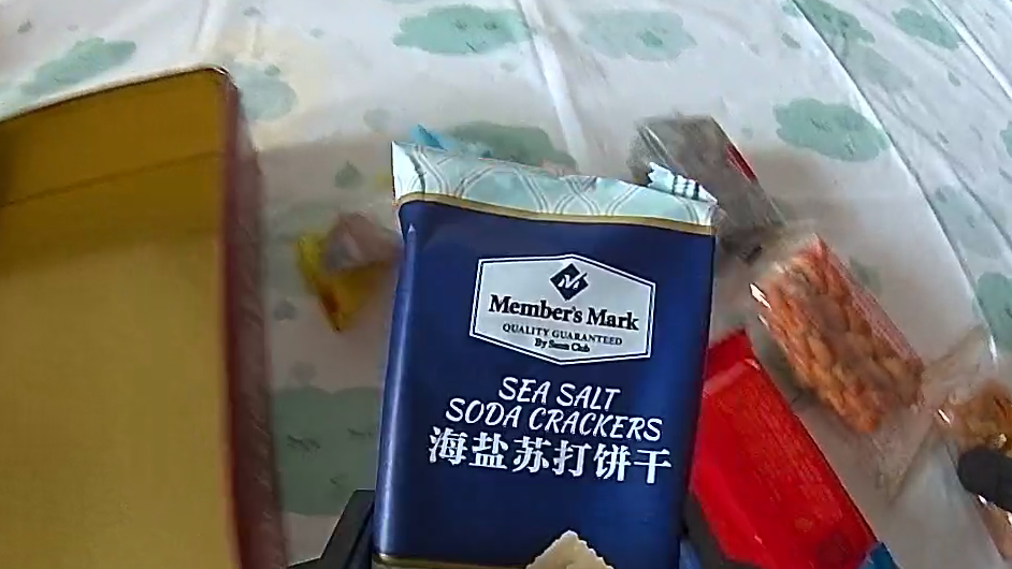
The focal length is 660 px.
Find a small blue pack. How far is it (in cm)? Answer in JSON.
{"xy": [550, 312], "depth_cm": 10.3}
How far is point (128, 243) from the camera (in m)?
0.228
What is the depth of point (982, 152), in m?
0.322
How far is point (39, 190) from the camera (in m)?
0.229
